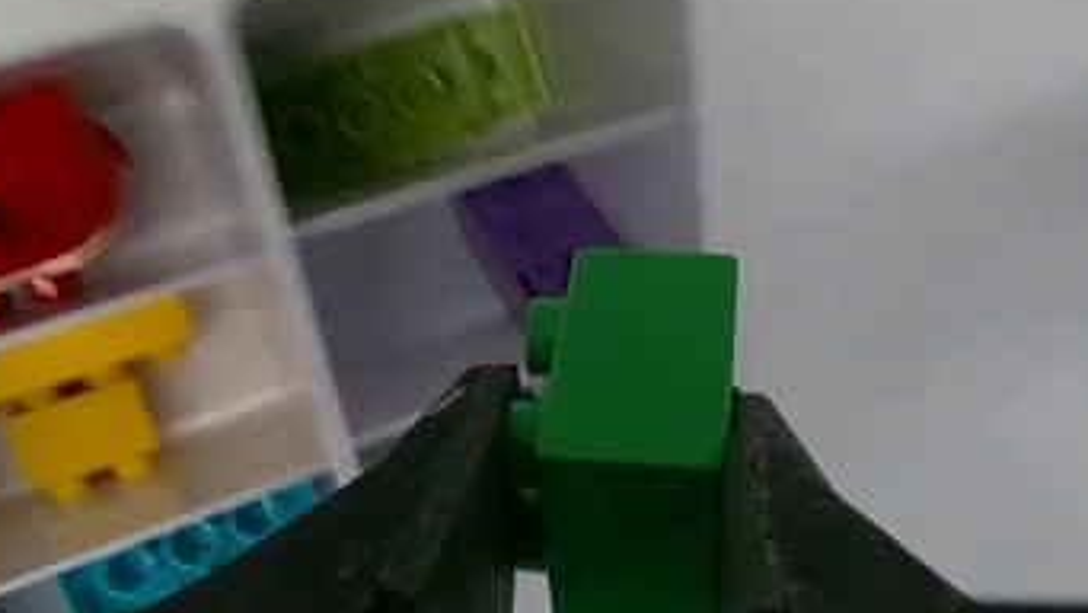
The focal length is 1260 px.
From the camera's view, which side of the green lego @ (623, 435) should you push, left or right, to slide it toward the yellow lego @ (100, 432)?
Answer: right
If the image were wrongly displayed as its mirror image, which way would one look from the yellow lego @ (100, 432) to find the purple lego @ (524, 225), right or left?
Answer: left
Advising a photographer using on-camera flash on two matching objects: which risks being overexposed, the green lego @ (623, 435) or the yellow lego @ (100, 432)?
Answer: the green lego
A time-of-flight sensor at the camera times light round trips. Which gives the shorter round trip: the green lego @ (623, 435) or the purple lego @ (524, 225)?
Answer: the green lego
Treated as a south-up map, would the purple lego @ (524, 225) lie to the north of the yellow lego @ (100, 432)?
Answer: no
